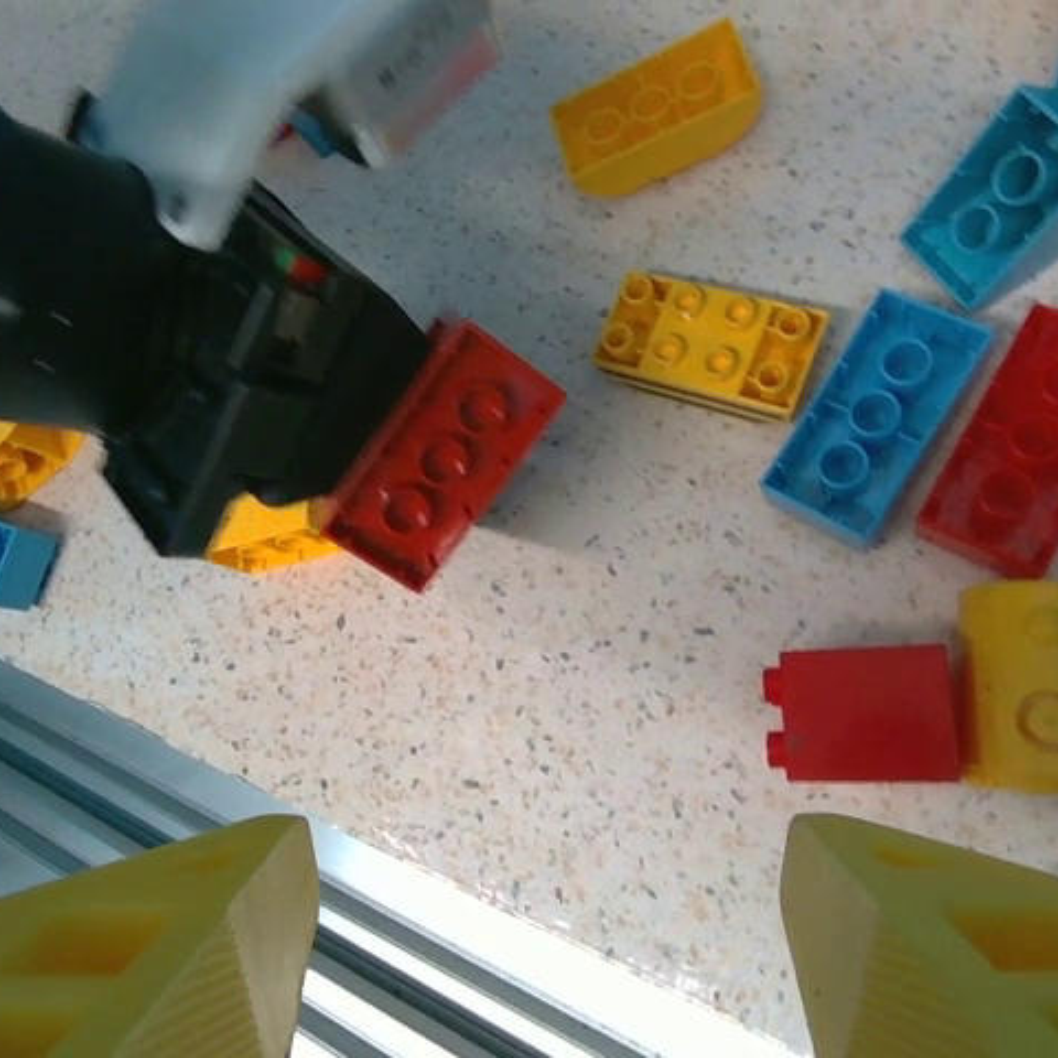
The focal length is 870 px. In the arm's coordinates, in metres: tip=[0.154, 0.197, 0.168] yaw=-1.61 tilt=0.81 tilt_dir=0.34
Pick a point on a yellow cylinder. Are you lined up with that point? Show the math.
Yellow cylinder: pixel (1043, 728)
Where the gripper would land if lowered vertically: (755, 810)
Gap right in the image ≈ 0.068 m
Gap up in the image ≈ 0.019 m
Image right, in the arm's axes = (cos(yaw), sin(yaw)) = (cos(-1.61), sin(-1.61)) = (-0.039, -0.999)
Image up, in the arm's axes = (-sin(yaw), cos(yaw)) = (0.999, -0.039)
Move = gap right × image right + gap up × image up = 0.068 × (-0.039, -0.999) + 0.019 × (0.999, -0.039) = (0.016, -0.069) m
Goal = tip + move = (0.154, 0.197) + (0.016, -0.069) = (0.170, 0.128) m
Length of the move = √(0.016² + (-0.069)²) = 0.071 m
Lined up (within 0.02 m)? 0.071 ≥ 0.02, so no
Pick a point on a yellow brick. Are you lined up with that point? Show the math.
Yellow brick: pixel (715, 347)
Where the gripper would land if lowered vertically: (755, 810)
Gap right in the image ≈ 0.002 m
Gap up in the image ≈ 0.127 m
Image right, in the arm's axes = (cos(yaw), sin(yaw)) = (cos(-1.61), sin(-1.61)) = (-0.039, -0.999)
Image up, in the arm's axes = (-sin(yaw), cos(yaw)) = (0.999, -0.039)
Move = gap right × image right + gap up × image up = 0.002 × (-0.039, -0.999) + 0.127 × (0.999, -0.039) = (0.127, -0.007) m
Goal = tip + move = (0.154, 0.197) + (0.127, -0.007) = (0.281, 0.190) m
Length of the move = √(0.127² + (-0.007)²) = 0.127 m
Lined up (within 0.02 m)? 0.127 ≥ 0.02, so no
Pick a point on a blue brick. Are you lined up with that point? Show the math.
Blue brick: pixel (843, 472)
Where the gripper would land if lowered vertically: (755, 810)
Gap right in the image ≈ 0.033 m
Gap up in the image ≈ 0.086 m
Image right, in the arm's axes = (cos(yaw), sin(yaw)) = (cos(-1.61), sin(-1.61)) = (-0.039, -0.999)
Image up, in the arm's axes = (-sin(yaw), cos(yaw)) = (0.999, -0.039)
Move = gap right × image right + gap up × image up = 0.033 × (-0.039, -0.999) + 0.086 × (0.999, -0.039) = (0.085, -0.036) m
Goal = tip + move = (0.154, 0.197) + (0.085, -0.036) = (0.239, 0.161) m
Length of the move = √(0.085² + (-0.036)²) = 0.092 m
Lined up (within 0.02 m)? 0.092 ≥ 0.02, so no
